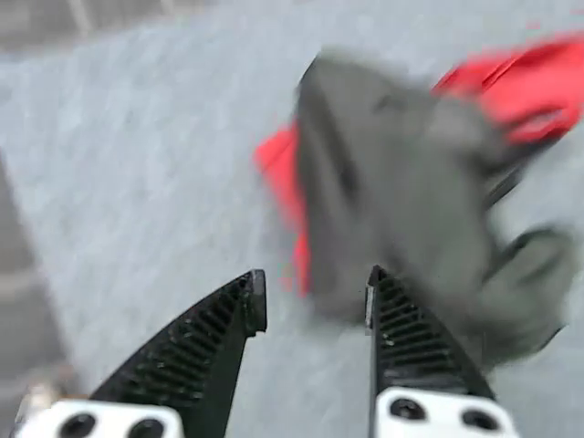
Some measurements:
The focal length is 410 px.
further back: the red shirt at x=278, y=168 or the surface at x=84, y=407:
The red shirt at x=278, y=168
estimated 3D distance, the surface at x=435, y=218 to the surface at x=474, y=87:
11 cm
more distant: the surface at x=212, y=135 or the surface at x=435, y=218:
The surface at x=212, y=135
